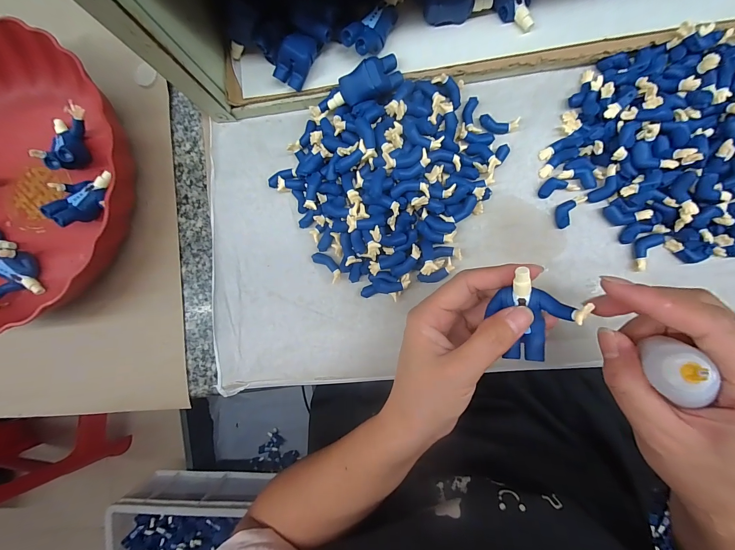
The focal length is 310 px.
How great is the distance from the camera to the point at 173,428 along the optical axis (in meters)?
1.188

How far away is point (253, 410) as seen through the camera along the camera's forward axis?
99.4 cm

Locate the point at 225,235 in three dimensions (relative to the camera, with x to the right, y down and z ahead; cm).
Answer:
(-12.1, -3.4, 26.6)

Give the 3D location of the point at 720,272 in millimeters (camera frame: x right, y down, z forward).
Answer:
(257, -2, 228)

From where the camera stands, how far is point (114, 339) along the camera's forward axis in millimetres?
287

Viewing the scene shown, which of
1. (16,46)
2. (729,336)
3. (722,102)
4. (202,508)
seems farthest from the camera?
(202,508)

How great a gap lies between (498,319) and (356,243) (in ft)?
0.370

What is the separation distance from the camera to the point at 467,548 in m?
0.186

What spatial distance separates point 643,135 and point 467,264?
5.67 inches

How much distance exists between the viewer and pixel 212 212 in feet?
0.867

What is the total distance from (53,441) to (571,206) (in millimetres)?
1680

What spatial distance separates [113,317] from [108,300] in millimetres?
16

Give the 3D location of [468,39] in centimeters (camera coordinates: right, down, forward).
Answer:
(7.6, -17.8, 23.6)

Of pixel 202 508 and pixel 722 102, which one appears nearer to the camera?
pixel 722 102

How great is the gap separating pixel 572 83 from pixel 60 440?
170.0 cm

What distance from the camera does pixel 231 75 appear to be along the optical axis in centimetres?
25.2

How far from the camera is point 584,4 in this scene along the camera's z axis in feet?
0.746

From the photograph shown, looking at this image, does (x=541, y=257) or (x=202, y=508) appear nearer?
(x=541, y=257)

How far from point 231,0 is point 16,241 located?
0.925 feet

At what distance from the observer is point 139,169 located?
0.888ft

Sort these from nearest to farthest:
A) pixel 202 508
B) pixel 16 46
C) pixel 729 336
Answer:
pixel 729 336
pixel 16 46
pixel 202 508

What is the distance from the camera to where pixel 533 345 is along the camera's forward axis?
7.17 inches
